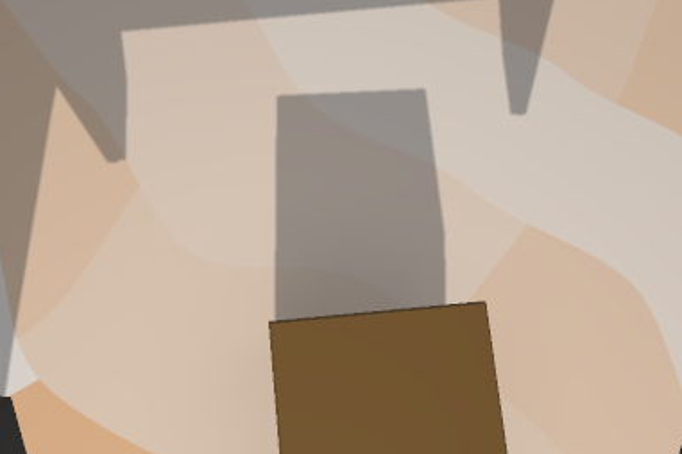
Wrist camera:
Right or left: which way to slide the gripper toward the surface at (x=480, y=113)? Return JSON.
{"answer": "right"}

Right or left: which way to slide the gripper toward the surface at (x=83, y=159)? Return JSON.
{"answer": "left"}

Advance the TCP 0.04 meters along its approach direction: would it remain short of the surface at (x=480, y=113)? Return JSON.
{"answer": true}

